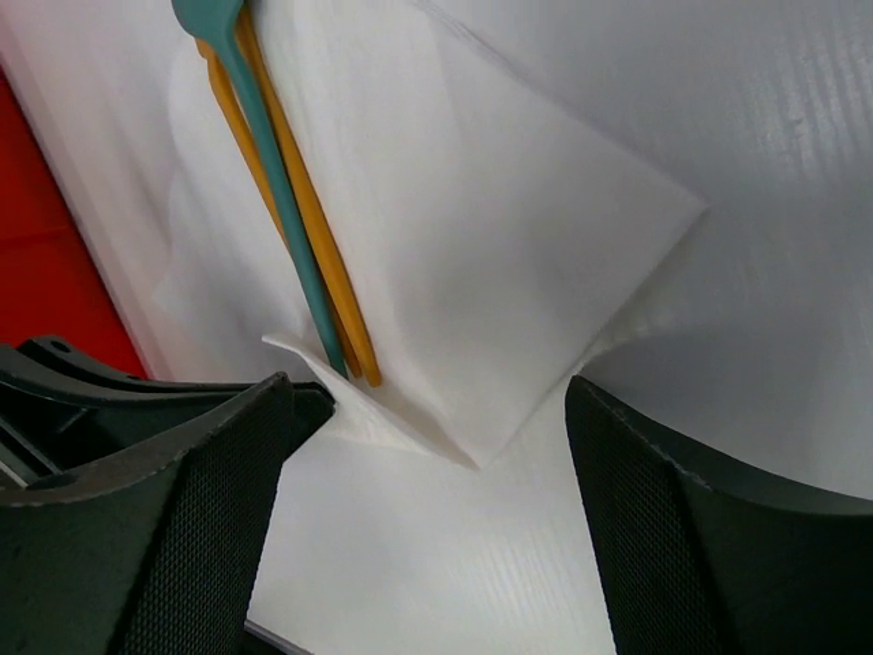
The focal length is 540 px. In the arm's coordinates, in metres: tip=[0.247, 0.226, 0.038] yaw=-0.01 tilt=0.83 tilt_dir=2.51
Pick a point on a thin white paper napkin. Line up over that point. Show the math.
Thin white paper napkin: at (495, 225)
Where the gripper would land: (485, 358)
Offset right in the picture ~ 0.002 m
Offset up in the picture ~ 0.043 m
Picture right, in the arm's axes = (cos(yaw), sin(yaw)) = (cos(-0.01), sin(-0.01)) = (1.000, -0.010)
Picture up, in the arm's axes = (-sin(yaw), cos(yaw)) = (0.010, 1.000)
Move = offset right * picture right + offset up * picture up = 0.002 * (1.000, -0.010) + 0.043 * (0.010, 1.000) = (0.002, 0.043) m
Goal = tip + move = (0.247, 0.226) + (0.002, 0.043) = (0.249, 0.269) m
Distance to move = sqrt(0.002**2 + 0.043**2) = 0.043 m
Already lined up (within 0.02 m)? 0.043 >= 0.02, so no
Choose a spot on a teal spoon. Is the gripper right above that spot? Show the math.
Teal spoon: at (210, 26)
Where the gripper would land: (485, 358)
Offset right in the picture ~ -0.106 m
Offset up in the picture ~ 0.096 m
Picture right, in the arm's axes = (cos(yaw), sin(yaw)) = (cos(-0.01), sin(-0.01)) = (1.000, -0.010)
Picture up, in the arm's axes = (-sin(yaw), cos(yaw)) = (0.010, 1.000)
Move = offset right * picture right + offset up * picture up = -0.106 * (1.000, -0.010) + 0.096 * (0.010, 1.000) = (-0.105, 0.097) m
Goal = tip + move = (0.247, 0.226) + (-0.105, 0.097) = (0.142, 0.323) m
Distance to move = sqrt((-0.105)**2 + 0.097**2) = 0.143 m
Lined up (within 0.02 m)? 0.143 >= 0.02, so no
